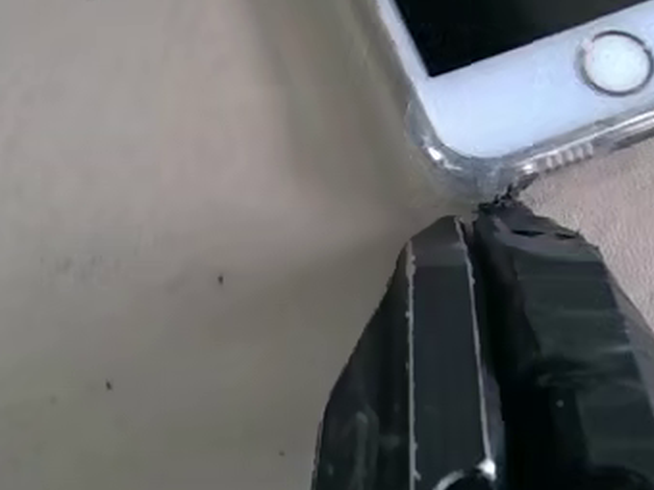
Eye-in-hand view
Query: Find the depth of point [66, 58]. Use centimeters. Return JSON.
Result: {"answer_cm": 11.6}
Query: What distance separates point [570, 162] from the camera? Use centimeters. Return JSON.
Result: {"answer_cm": 10.0}
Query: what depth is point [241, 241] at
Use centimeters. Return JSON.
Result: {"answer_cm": 10.5}
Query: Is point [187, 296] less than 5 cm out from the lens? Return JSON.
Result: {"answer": false}
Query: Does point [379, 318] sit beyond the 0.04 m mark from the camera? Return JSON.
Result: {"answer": true}
